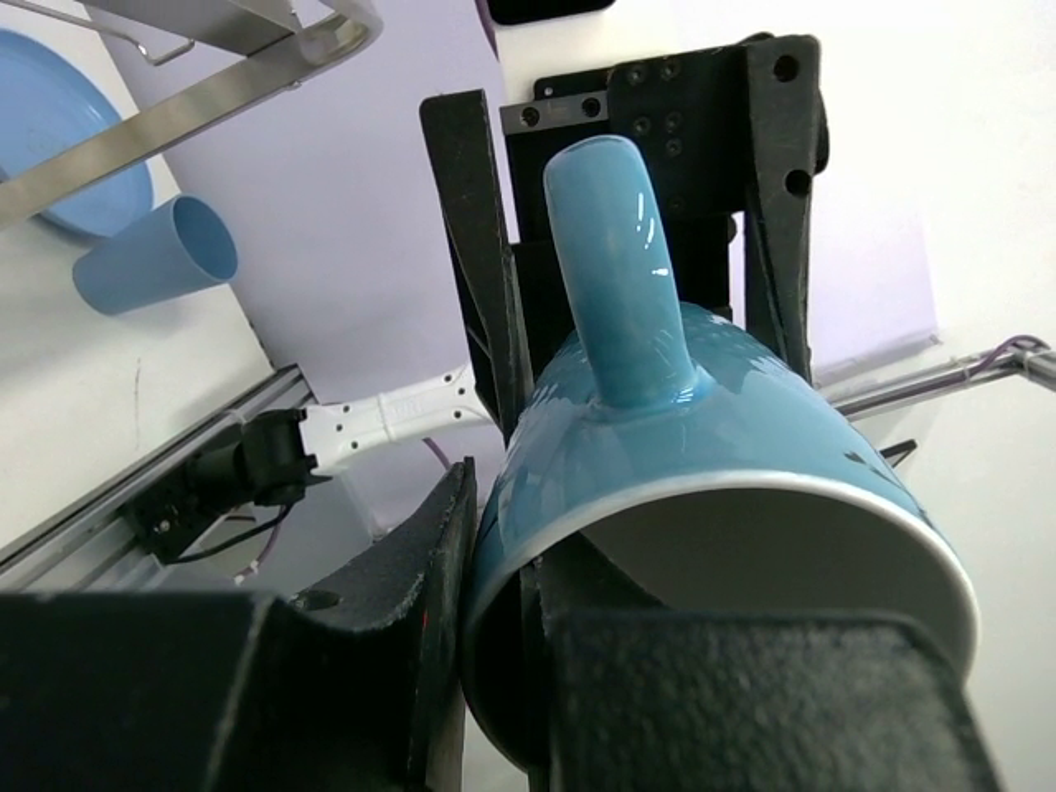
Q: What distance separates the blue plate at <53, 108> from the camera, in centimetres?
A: The camera is 62.8 cm from the blue plate at <53, 108>.
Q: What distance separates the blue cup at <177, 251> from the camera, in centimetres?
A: The camera is 56.8 cm from the blue cup at <177, 251>.
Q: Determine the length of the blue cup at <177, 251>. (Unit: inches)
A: Roughly 5.6 in at its longest.
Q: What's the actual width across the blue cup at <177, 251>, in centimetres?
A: My estimate is 7.4 cm.
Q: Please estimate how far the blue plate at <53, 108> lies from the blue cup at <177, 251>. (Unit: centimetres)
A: ~22.8 cm
